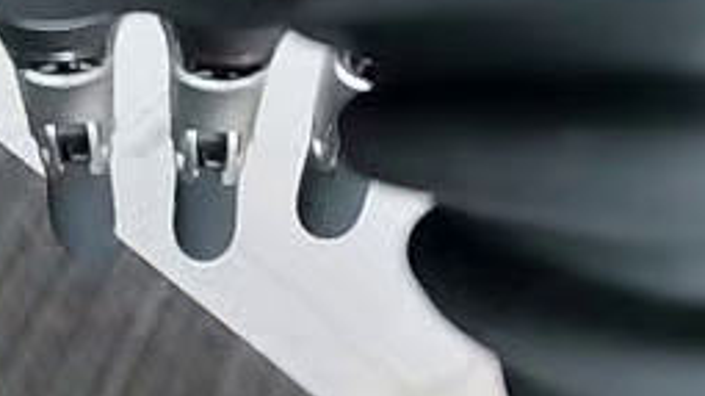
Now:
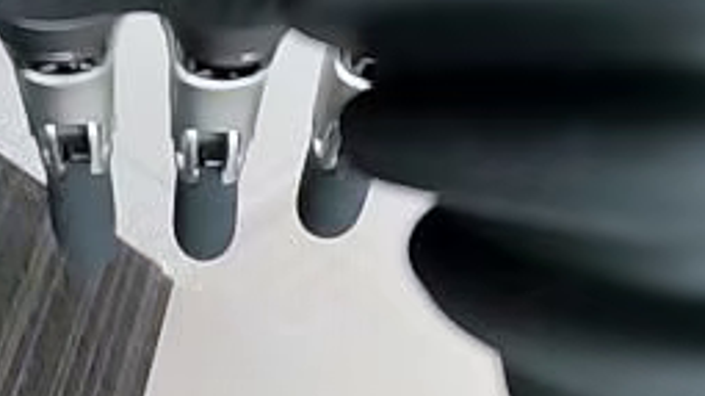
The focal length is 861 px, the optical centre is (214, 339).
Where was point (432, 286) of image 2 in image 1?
on the gripper
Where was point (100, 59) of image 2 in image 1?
on the gripper
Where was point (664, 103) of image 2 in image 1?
on the gripper
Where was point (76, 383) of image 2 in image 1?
out of view
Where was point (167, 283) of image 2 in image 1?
out of view
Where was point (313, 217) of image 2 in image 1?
on the gripper
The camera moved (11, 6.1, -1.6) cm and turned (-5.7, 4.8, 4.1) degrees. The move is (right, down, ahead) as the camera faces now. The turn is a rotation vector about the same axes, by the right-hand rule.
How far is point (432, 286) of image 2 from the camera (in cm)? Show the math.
Same point in image 1: it moves with the camera, so can't triangulate
Depth ~ 7.5 cm
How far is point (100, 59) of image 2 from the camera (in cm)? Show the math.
Same point in image 1: it moves with the camera, so can't triangulate
Depth ~ 15.8 cm
